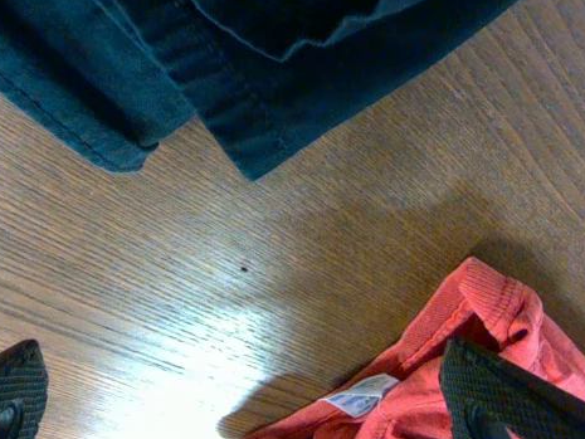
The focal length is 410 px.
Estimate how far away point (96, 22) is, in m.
0.085
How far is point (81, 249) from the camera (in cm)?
14.8
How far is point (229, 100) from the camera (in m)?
0.084
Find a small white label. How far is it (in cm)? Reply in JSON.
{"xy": [355, 399], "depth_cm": 20.4}
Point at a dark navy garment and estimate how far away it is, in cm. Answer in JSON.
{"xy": [117, 62], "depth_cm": 9.0}
